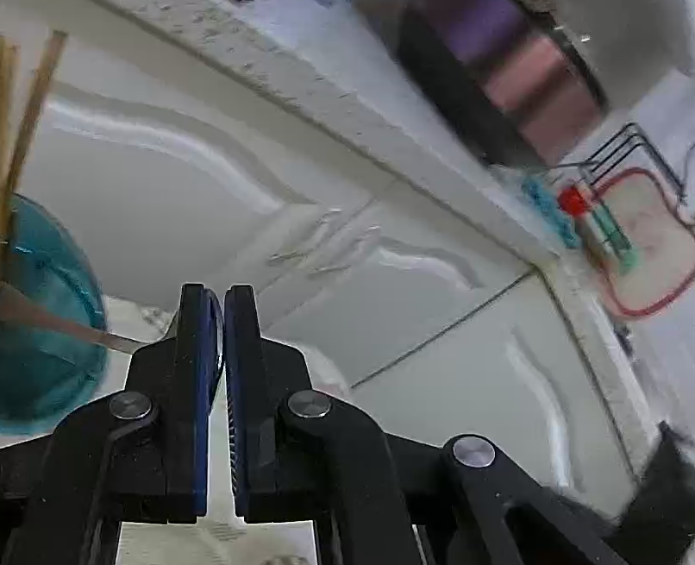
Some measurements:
depth of point (97, 291)
27.6 cm.
I need to know which of point (552, 197) and point (281, 260) is farther from the camera.
Point (552, 197).
ok so point (75, 140) and point (544, 72), which one is further away from the camera in this shot
Point (544, 72).
Is the camera closer to point (262, 302) than to point (241, 250)? Answer yes or no.
No.
Length of the straight line joining point (552, 197) and point (97, 291)?
96.9 cm.
distance from point (281, 260) to point (75, 140)?
29.5 cm.
Could you work out the distance between point (544, 72) and point (241, 250)?
44.2 cm.
